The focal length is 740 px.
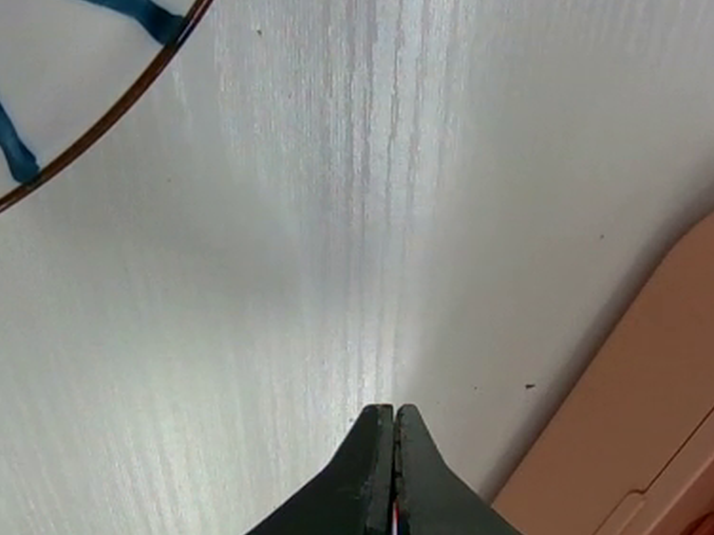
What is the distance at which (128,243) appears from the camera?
0.149 meters

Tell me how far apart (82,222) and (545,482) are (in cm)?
14.2

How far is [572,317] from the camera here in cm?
19.9

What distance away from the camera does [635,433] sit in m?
0.180

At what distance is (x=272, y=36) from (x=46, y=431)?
9.9cm

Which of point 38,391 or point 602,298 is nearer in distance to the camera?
point 38,391

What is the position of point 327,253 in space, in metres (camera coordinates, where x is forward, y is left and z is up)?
(0.164, 0.006, 0.003)

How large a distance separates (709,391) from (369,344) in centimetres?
8.0

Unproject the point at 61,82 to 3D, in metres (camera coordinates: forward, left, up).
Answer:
(0.120, 0.046, 0.029)

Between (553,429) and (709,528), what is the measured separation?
0.051 meters

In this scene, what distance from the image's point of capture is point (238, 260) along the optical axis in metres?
0.158

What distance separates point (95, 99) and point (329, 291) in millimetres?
68

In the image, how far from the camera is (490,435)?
21.5cm

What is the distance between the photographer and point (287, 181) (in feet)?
0.499

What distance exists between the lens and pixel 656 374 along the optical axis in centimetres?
18.1

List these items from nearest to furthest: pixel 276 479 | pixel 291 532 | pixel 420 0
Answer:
1. pixel 291 532
2. pixel 420 0
3. pixel 276 479

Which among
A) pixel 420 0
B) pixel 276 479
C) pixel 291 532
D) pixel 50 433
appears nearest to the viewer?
pixel 291 532

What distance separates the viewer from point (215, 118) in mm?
141

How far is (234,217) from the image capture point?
0.153m

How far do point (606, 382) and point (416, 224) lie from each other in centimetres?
7.4

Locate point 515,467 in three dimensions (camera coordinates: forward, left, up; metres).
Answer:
(0.227, -0.050, -0.063)

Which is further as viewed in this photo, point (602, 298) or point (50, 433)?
point (602, 298)

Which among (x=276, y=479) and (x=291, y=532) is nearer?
(x=291, y=532)
